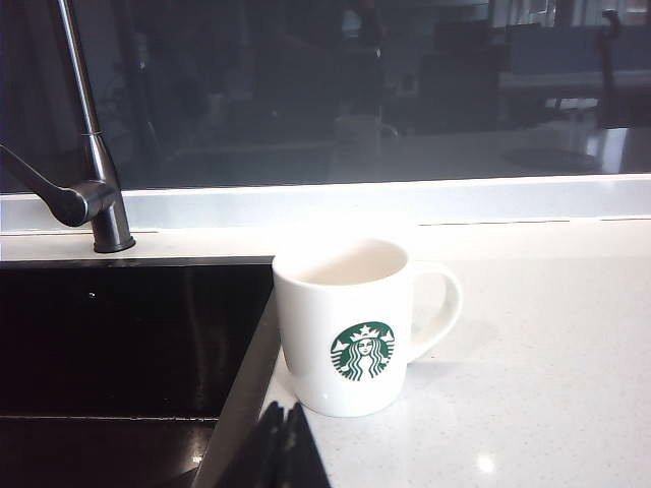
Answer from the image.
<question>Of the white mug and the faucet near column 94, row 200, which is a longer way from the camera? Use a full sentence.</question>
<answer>Comparing how far the white mug and the faucet near column 94, row 200 are from the camera, the farther is the faucet.</answer>
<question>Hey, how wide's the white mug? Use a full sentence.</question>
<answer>A gripper closing on the white mug needs an opening of about 12.0 centimetres.</answer>
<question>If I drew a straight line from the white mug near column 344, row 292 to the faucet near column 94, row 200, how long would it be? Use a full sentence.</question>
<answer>A string stretched from the white mug near column 344, row 292 to the faucet near column 94, row 200 would measure 40.7 centimetres.</answer>
